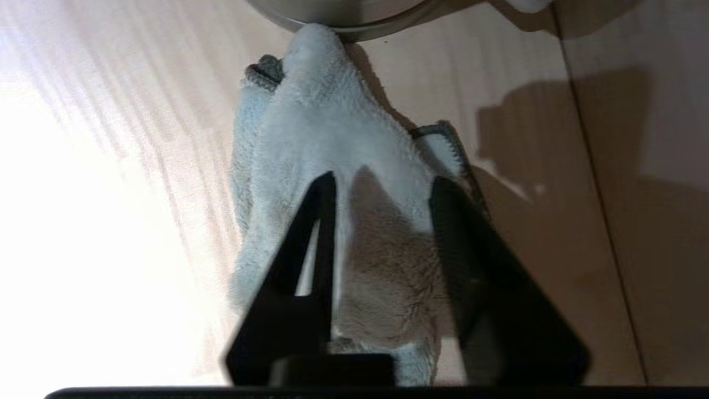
Operator: Give me the range from the camera to pixel <194, 102>.
(A) 385 mm
(B) 200 mm
Robot: (B) 200 mm
Operator: From where the camera stands, is the cloth @ <332, 138> or pixel <516, 178> closer?
(A) pixel <516, 178>
(B) the cloth @ <332, 138>
Robot: (B) the cloth @ <332, 138>
Operator: How far away does pixel <231, 64> sit from the point where this was shot?
(A) 384 mm
(B) 196 mm
(C) 51 mm
(D) 100 mm
Robot: (B) 196 mm
Operator: What's the depth to pixel <116, 117>?
(A) 307 mm
(B) 204 mm
Robot: (B) 204 mm
